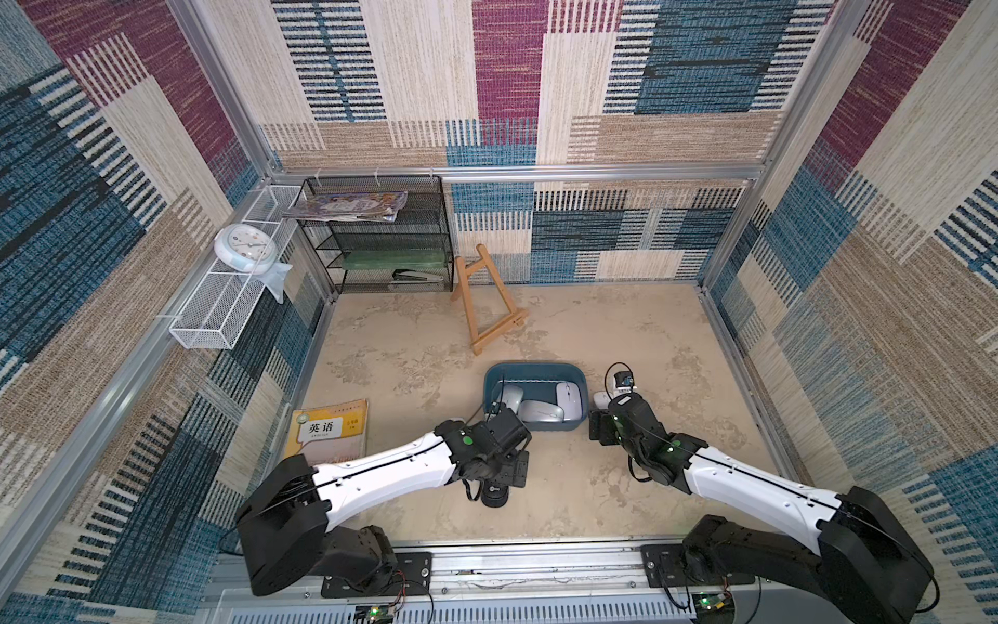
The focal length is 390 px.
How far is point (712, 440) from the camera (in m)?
0.916
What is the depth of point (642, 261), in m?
1.211
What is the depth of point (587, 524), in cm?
80.9
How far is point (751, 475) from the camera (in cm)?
52.8
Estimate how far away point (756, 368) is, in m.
1.048
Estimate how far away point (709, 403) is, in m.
0.979
